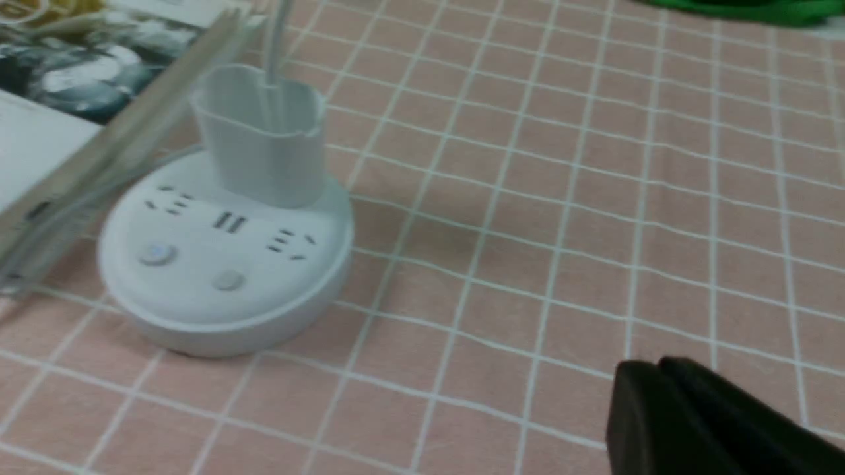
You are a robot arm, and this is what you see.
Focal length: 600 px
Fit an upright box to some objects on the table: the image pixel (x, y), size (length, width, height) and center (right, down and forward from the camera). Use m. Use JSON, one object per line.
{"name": "white round plastic device", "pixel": [200, 267], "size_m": [0.129, 0.112, 0.032], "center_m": [-0.107, 0.012, 0.335]}

